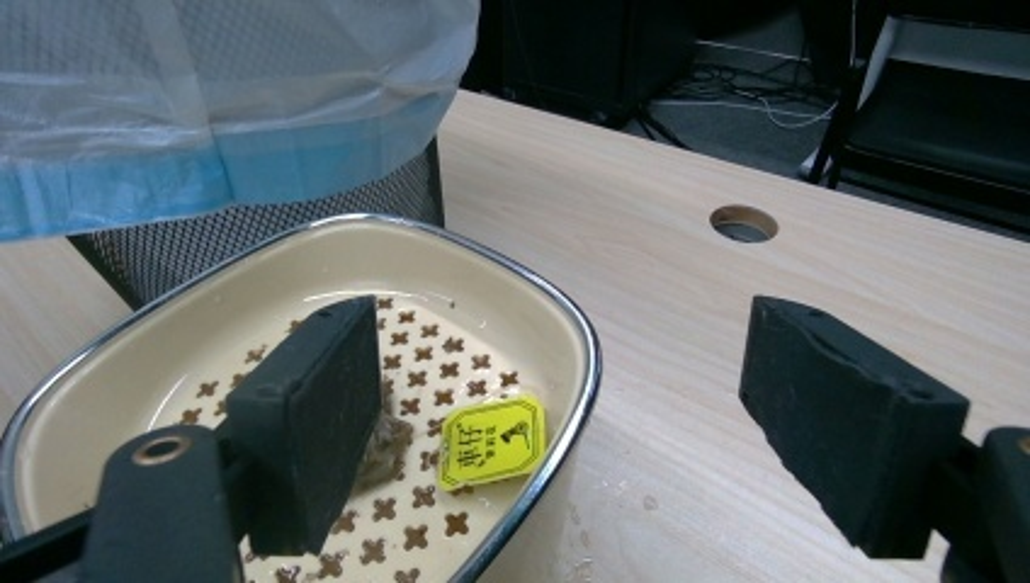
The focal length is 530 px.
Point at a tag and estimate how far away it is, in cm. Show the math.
Position in the image: (494, 440)
Edge pixels: (441, 452), (543, 430)
Size in the image = √((543 - 441)² + (452 - 430)²) = 104 px
Actual size ≈ 3.1 cm
Distance = focal length · actual size / size in the image = 530 · 3.1 / 104 = 15.8 cm
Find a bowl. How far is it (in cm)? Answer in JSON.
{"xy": [487, 336], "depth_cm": 19.1}
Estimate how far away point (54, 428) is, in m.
0.145
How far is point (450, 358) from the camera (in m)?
0.186
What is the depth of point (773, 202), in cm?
42.6
